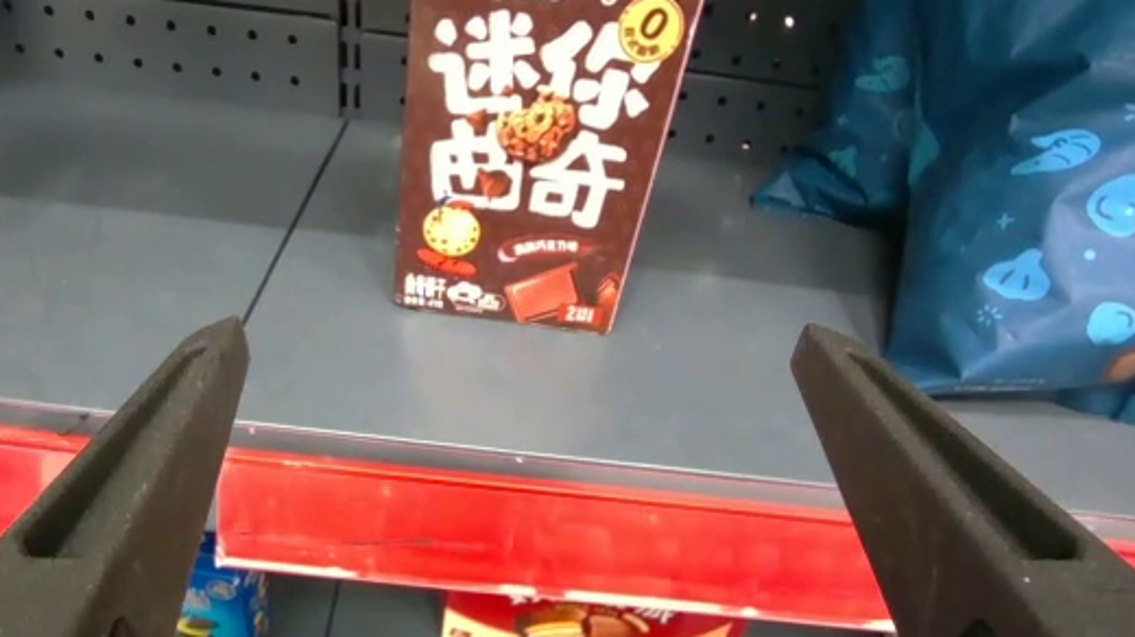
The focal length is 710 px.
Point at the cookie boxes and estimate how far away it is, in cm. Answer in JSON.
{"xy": [531, 151], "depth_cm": 24.3}
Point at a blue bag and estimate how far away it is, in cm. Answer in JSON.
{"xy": [1044, 193], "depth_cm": 24.5}
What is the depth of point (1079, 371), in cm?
24.4
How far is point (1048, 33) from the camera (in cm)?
26.0
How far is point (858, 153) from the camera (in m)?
0.352
